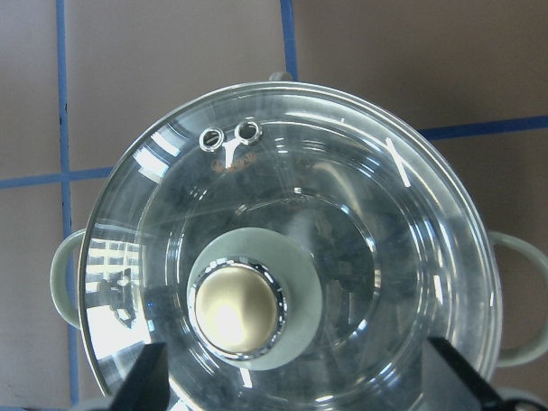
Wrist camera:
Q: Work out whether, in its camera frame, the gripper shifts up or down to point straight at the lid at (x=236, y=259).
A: Up in the wrist-cam view.
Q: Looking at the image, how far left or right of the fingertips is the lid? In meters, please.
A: Close to 0.023m left.
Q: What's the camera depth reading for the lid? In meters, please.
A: About 0.181m.
